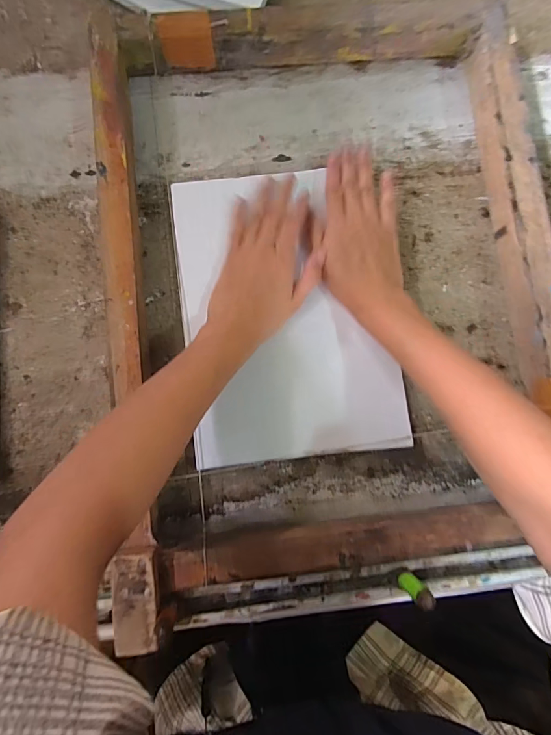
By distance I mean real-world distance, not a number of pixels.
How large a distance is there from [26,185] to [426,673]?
0.65m

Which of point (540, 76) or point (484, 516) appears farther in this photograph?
point (540, 76)

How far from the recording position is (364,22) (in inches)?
15.32

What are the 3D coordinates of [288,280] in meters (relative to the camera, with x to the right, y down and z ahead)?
(0.011, -0.077, 0.363)

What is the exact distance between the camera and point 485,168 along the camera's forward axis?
42.9 cm

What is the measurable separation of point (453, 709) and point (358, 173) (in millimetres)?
523

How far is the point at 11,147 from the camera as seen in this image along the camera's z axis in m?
0.40

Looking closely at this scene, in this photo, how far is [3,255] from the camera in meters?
0.38

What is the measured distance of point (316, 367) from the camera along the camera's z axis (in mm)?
392

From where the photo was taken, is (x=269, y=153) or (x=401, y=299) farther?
(x=269, y=153)

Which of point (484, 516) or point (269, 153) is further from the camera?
point (269, 153)

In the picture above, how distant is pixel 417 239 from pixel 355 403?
181mm

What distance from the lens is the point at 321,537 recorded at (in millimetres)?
341

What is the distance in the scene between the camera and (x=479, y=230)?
0.43 metres

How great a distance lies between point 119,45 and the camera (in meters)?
0.37

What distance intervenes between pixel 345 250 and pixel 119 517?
28.5 cm

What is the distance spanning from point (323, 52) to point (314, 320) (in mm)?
273

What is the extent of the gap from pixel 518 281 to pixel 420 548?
0.25 metres

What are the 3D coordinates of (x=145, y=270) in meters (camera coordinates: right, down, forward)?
(-0.127, -0.096, 0.395)

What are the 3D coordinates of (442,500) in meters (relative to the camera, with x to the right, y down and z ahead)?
(0.155, 0.124, 0.404)

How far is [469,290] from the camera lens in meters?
0.43
